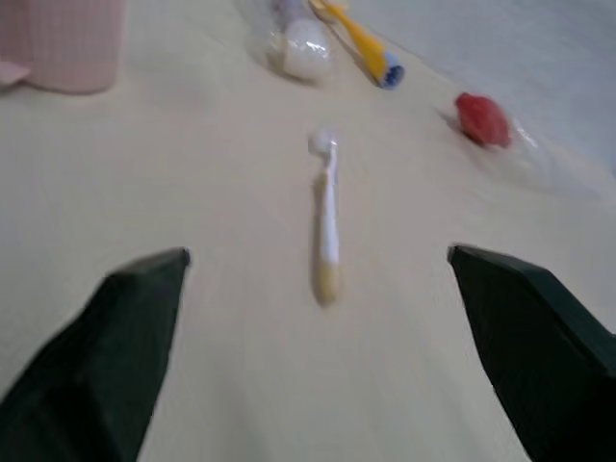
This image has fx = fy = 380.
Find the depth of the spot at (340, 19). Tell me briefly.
It's roughly 56.5 cm from the lens.
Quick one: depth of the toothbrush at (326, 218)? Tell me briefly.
Close to 26.1 cm.
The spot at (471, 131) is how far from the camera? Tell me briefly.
49.3 cm.
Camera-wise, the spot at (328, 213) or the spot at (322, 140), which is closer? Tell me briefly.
The spot at (328, 213) sits closer.
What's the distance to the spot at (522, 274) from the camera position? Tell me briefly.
7.2 cm.
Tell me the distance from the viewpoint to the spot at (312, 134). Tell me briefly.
I'd say 34.2 cm.
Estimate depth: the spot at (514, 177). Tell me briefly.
I'd say 45.8 cm.
